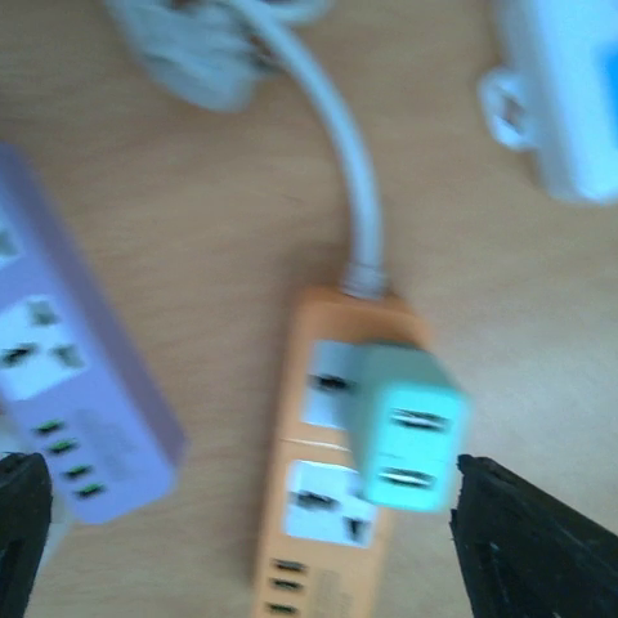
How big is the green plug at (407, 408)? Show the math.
True size ~ 5.1 cm
Edge pixels: (386, 506), (421, 349)
Size in pixels = sqrt((421 - 386)**2 + (506 - 349)**2) = 161 px
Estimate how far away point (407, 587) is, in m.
0.237
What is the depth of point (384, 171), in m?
0.198
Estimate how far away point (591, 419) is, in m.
0.212
